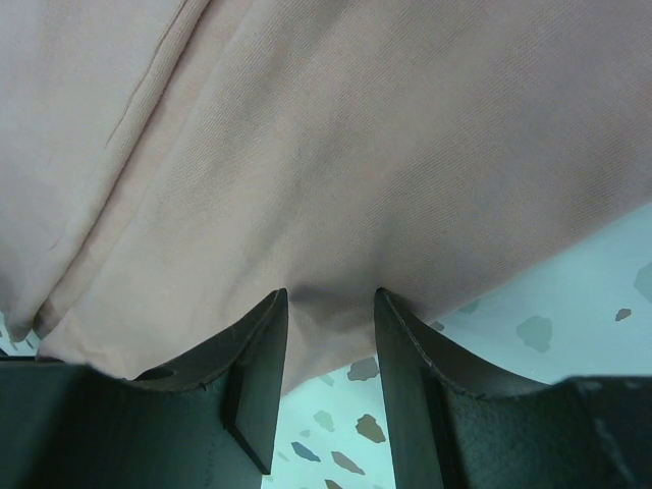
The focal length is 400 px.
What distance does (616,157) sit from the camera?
0.329 ft

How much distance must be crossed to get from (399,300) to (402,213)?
0.110ft

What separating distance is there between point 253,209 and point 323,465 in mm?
160

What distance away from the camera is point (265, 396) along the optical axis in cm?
10.1

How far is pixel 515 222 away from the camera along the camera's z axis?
117mm

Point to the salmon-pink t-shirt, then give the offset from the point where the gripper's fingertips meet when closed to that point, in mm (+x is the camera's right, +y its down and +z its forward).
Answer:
(357,122), offset (8, -57, -26)

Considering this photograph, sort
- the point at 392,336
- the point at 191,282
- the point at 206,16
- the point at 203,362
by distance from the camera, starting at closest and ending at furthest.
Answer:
the point at 203,362, the point at 392,336, the point at 206,16, the point at 191,282

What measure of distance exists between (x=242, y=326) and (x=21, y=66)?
160 mm

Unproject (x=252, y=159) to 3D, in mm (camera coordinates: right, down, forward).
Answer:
(-30, -33, 145)

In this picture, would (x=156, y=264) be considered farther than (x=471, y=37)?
Yes

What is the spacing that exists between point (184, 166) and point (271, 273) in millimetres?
54

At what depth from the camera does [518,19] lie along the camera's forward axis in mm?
95

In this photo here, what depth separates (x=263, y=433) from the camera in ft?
0.328

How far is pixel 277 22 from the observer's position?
0.117m

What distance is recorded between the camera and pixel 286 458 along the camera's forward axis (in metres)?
0.242

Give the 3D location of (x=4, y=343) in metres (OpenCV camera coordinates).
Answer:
(-0.278, 0.078, 0.334)

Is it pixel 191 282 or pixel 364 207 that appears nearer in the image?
pixel 364 207

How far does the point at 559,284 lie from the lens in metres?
0.123
